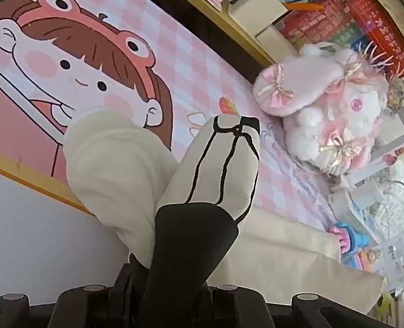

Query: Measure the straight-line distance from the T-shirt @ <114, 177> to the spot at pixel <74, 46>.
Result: 203mm
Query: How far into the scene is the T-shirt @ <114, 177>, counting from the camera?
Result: 140mm
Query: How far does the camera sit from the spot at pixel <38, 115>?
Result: 235mm
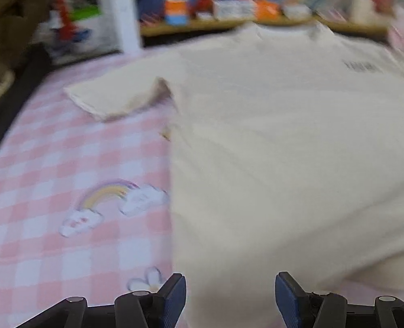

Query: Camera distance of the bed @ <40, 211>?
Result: 270mm
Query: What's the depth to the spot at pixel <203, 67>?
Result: 489mm
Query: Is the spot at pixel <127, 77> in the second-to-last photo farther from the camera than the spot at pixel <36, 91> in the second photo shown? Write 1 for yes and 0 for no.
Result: 0
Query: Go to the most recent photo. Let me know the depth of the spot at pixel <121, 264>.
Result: 217mm
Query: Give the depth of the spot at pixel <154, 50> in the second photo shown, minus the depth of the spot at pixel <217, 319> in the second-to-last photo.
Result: 494mm
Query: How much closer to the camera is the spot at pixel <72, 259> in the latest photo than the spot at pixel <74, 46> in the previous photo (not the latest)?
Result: 70mm
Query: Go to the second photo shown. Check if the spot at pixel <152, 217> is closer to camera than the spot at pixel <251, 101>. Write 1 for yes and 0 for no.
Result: 1
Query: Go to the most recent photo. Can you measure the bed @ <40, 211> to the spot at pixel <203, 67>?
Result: 341mm
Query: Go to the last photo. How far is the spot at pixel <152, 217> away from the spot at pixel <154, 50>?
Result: 446mm
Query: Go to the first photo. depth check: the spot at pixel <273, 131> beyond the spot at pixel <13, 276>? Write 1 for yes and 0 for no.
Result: 1
